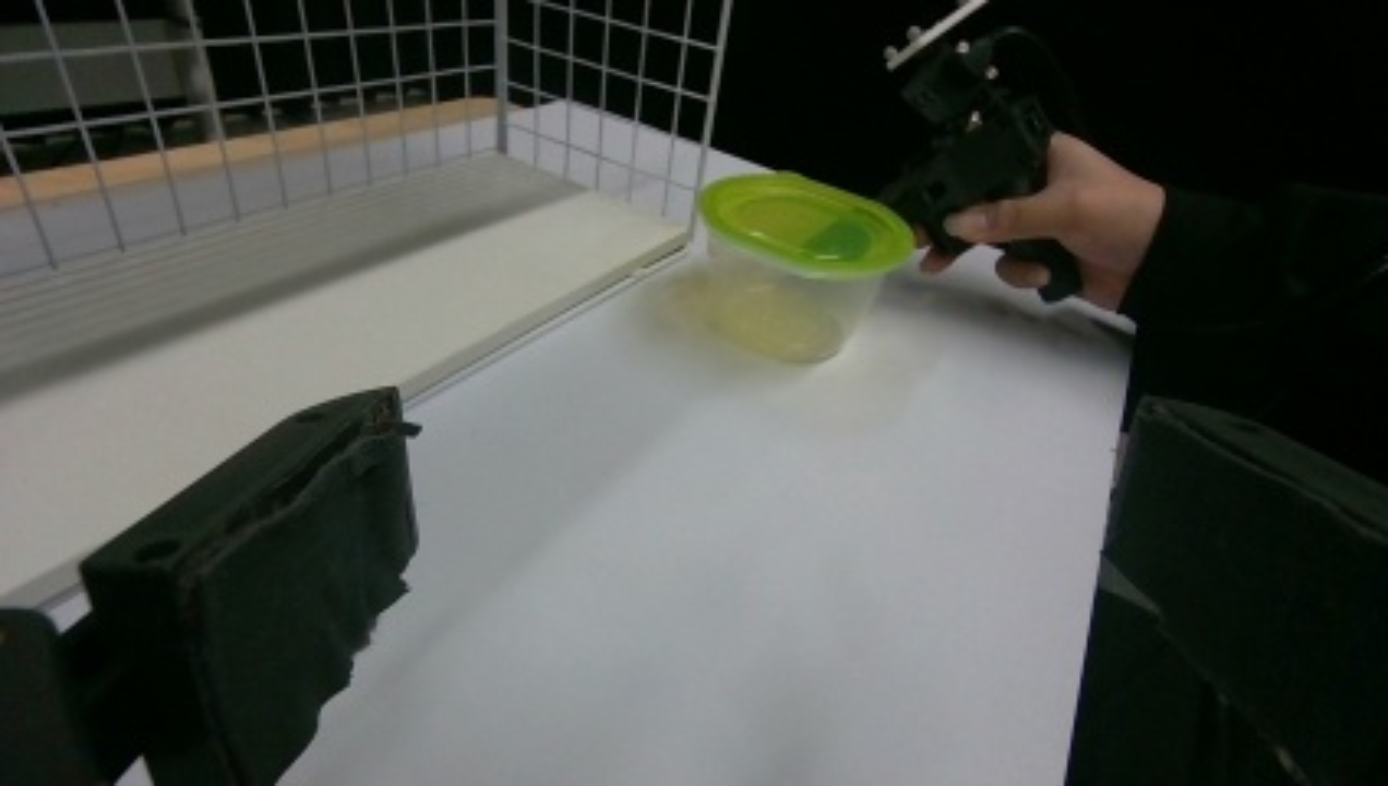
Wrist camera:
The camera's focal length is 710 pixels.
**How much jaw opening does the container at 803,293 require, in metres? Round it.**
I'd put it at 0.09 m.

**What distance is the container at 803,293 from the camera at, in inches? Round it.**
About 13 in from the camera.

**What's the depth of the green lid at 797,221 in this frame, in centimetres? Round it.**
Maybe 37 cm.

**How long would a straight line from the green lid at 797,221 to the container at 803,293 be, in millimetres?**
roughly 57 mm

